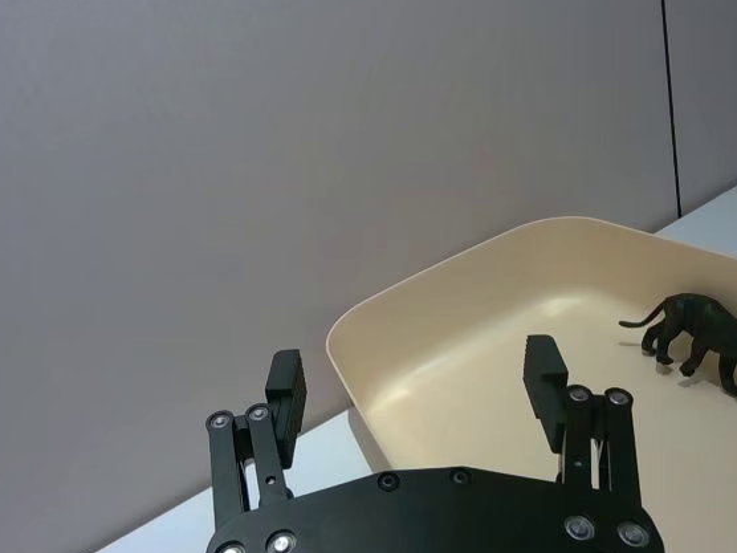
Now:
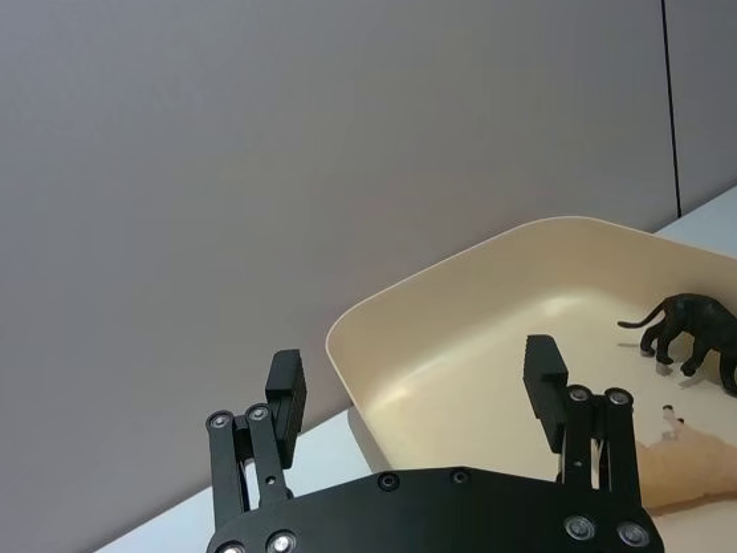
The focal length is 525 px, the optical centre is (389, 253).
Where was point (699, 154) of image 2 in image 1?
[699, 154]
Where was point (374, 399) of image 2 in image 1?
[374, 400]
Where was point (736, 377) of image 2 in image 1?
[735, 377]
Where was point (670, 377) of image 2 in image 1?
[669, 377]
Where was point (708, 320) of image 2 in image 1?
[707, 320]
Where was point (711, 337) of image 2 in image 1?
[709, 338]
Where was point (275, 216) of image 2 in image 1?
[275, 217]
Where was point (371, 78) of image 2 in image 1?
[372, 79]
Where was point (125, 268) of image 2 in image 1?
[126, 269]
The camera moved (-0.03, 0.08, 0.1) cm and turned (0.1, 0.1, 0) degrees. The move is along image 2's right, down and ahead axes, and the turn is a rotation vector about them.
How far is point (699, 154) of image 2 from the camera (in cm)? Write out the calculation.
In image 1: (699, 154)
Lens distortion: small
With the camera's turn undone = (699, 154) rotated by (-0.1, -0.1, 0) degrees = (698, 155)
Disparity in x = 698 - 699 = -1 px, too small to triangulate
Depth: about 54.7 cm
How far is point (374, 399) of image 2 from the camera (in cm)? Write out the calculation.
In image 1: (374, 400)
Lens distortion: small
With the camera's turn undone = (374, 400) rotated by (-0.1, -0.1, 0) degrees = (373, 401)
Disparity in y = 401 - 399 = 2 px, too small to triangulate
Depth: about 41.1 cm
